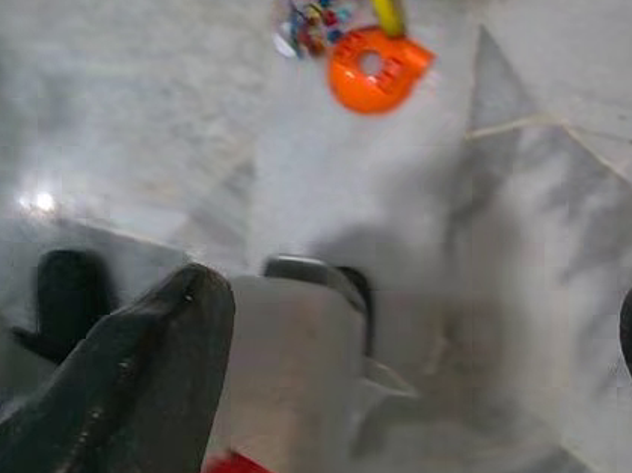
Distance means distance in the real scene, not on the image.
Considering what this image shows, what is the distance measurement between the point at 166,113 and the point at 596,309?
482mm

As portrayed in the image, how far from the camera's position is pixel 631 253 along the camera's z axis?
575 mm

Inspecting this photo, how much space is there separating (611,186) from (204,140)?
41.4 cm

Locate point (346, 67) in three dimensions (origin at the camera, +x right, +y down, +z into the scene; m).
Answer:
(0.030, -0.166, 0.603)

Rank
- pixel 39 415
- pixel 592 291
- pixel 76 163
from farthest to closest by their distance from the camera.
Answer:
pixel 76 163
pixel 592 291
pixel 39 415

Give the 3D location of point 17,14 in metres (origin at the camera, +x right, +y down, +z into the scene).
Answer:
(-0.313, -0.234, 0.686)

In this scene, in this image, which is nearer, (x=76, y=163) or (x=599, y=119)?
(x=599, y=119)

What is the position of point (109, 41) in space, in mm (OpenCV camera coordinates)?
(-214, -203, 668)

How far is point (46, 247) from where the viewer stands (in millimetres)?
681

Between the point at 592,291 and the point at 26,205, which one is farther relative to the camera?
the point at 26,205

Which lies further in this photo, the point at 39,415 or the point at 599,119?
the point at 599,119

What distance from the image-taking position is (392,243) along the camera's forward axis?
24.20 inches

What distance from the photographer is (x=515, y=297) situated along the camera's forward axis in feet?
1.950

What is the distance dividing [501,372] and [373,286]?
156mm

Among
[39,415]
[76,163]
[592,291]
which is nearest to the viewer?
[39,415]

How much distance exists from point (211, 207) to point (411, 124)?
0.221m

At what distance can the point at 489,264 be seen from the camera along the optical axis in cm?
59.9

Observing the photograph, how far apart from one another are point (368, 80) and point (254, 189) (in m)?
0.159

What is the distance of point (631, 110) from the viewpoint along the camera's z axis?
576 millimetres

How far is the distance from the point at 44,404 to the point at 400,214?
1.841ft

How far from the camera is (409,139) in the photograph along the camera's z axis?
0.611 m

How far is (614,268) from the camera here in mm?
578

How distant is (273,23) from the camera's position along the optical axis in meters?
0.635
